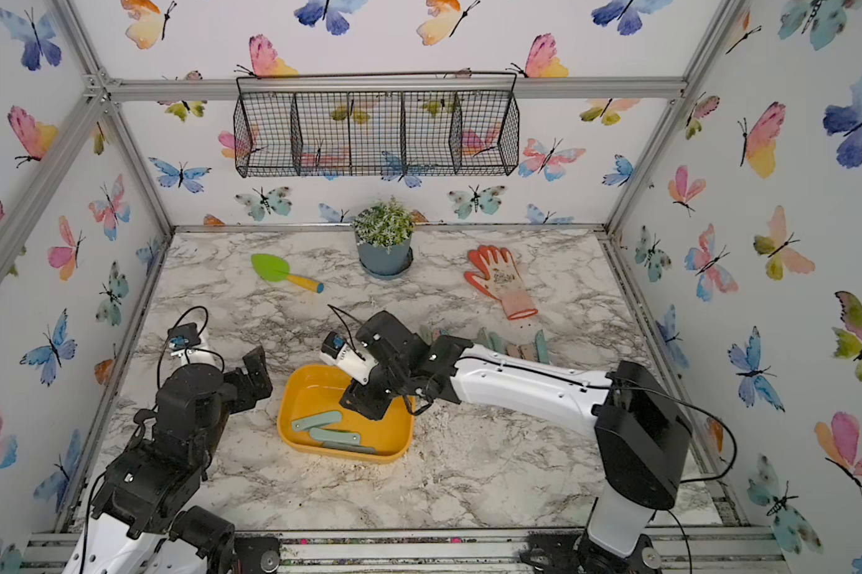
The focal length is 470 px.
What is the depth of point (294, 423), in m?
0.895
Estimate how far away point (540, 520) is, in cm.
79.8
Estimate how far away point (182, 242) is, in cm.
121.0
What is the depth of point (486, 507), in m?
0.812
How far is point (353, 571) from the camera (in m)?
0.747
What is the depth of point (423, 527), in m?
0.794
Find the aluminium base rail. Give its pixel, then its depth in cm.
(450, 561), 76.5 cm
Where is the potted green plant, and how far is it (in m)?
(386, 229), 1.014 m
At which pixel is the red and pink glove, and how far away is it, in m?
(505, 283), 1.103 m
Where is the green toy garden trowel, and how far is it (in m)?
(269, 266), 1.158 m
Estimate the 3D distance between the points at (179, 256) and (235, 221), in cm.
17.7
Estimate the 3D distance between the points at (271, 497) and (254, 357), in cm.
32.3
